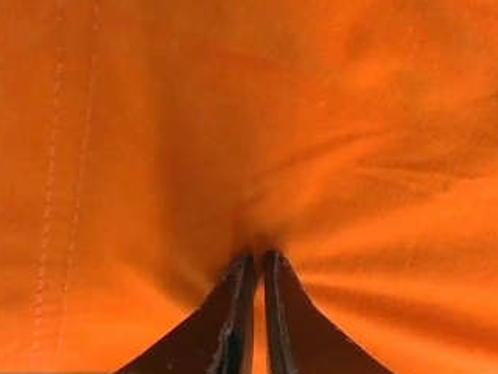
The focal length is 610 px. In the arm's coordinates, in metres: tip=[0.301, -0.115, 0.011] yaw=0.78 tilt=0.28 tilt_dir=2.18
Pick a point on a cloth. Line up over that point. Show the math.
Cloth: at (431, 61)
Spot straight below the gripper: (255, 273)
Error right in the image: about 0.034 m
Error up in the image: about 0.055 m
Image right, in the arm's axes = (cos(yaw), sin(yaw)) = (cos(0.78), sin(0.78)) = (0.711, 0.703)
Image up, in the arm's axes = (-sin(yaw), cos(yaw)) = (-0.703, 0.711)
Move = error right * image right + error up * image up = 0.034 * (0.711, 0.703) + 0.055 * (-0.703, 0.711) = (-0.014, 0.063) m
New position = tip + move = (0.301, -0.115) + (-0.014, 0.063) = (0.287, -0.052) m
Distance to move = sqrt((-0.014)^2 + 0.063^2) = 0.065 m
Lined up already (within 0.02 m)? 0.065 >= 0.02, so no
